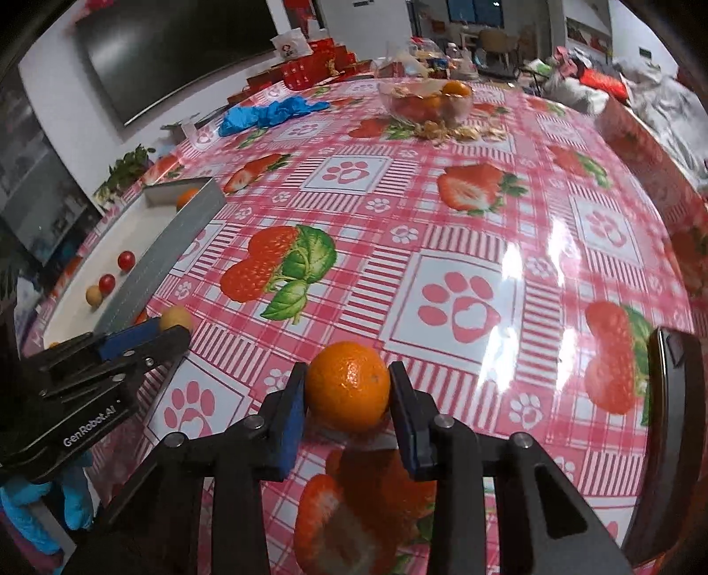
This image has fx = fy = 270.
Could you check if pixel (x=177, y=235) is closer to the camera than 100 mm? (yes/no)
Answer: No.
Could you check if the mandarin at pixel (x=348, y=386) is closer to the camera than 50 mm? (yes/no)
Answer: No.
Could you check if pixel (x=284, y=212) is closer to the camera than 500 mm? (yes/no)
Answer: Yes.
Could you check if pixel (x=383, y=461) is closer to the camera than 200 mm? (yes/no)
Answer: Yes.
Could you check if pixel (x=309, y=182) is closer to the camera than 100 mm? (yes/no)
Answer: No.
